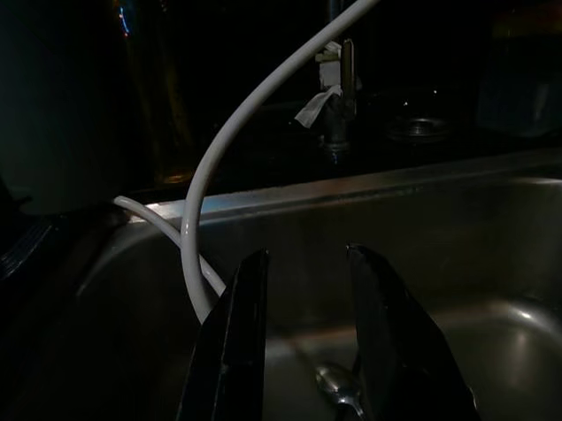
**Question:** Looking at this photo, what's the depth of point (79,191)? A rough figure will do.
**Answer:** 329 millimetres

**Question:** Where along the depth axis is point (497,288), counting from the camera? A rough figure will do.
**Answer:** 425 millimetres

**Question:** Report the point-to-point distance between point (79,191) and point (312,389). A rough figure will do.
**Answer:** 313 millimetres

**Question:** For this image, is the camera closer to point (50,371) or not, when compared with point (534,247)?
**Answer:** Yes

**Question:** How far from the camera would you say the spoon bowl at pixel (340,384) is? A rough figure will do.
**Answer:** 390 millimetres

**Question:** Give me the direct distance from point (50,371) to the spoon bowl at pixel (340,384). A rough figure will do.
**Answer:** 278 millimetres

